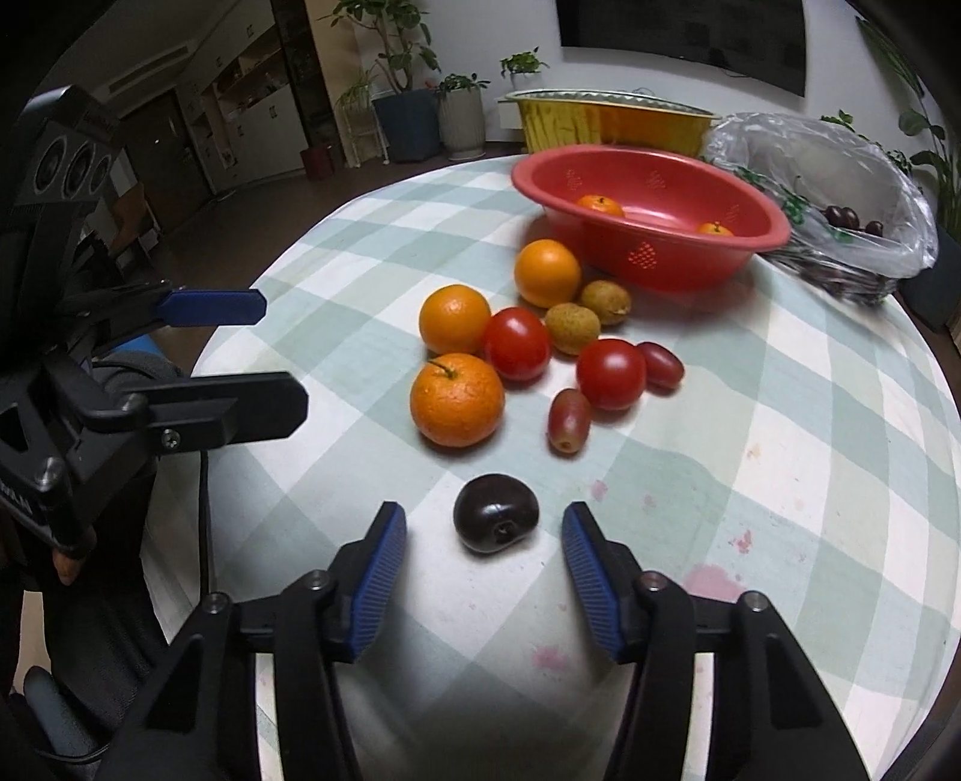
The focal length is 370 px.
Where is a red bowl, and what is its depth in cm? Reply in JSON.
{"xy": [668, 193], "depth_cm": 25.0}
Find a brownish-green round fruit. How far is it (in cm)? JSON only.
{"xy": [602, 297], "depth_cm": 17.3}
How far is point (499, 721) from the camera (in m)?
0.09
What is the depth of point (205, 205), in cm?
340.4
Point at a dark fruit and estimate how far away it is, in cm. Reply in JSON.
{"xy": [495, 510], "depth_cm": 11.2}
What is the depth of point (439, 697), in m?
0.10
